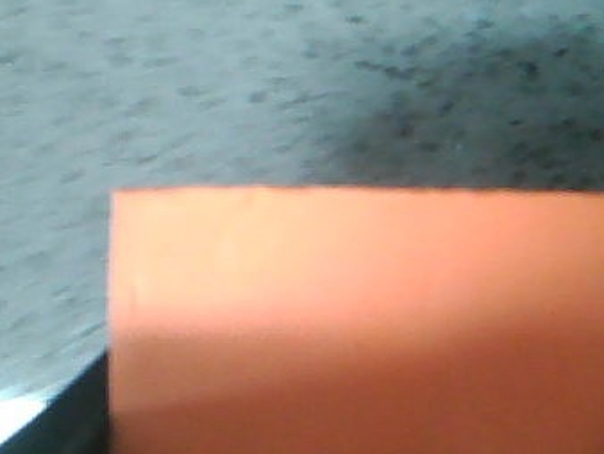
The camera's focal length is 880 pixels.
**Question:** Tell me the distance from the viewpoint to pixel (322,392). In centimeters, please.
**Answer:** 8.9 cm

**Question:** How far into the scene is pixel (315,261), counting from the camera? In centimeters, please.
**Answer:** 9.2 cm

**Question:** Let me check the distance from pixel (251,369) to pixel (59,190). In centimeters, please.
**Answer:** 11.6 cm

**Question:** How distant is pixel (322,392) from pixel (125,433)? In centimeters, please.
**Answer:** 2.0 cm

